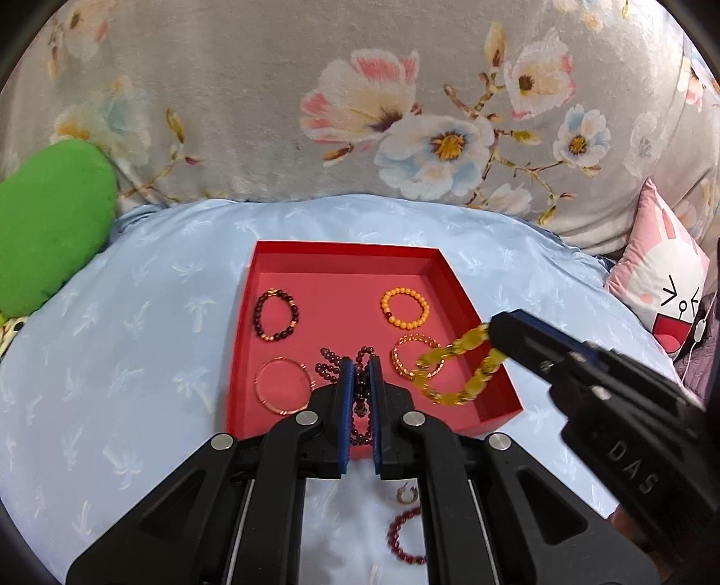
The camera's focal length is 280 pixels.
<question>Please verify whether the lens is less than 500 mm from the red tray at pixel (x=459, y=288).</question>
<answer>yes</answer>
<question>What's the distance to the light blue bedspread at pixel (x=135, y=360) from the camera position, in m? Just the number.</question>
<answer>0.213</answer>
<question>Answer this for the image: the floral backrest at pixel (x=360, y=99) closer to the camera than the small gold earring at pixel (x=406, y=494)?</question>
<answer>no</answer>
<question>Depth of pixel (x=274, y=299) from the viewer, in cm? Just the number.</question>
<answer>31.1</answer>
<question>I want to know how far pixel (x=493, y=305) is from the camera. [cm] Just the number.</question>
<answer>37.0</answer>
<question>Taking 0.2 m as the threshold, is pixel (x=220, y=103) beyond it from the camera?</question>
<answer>yes</answer>
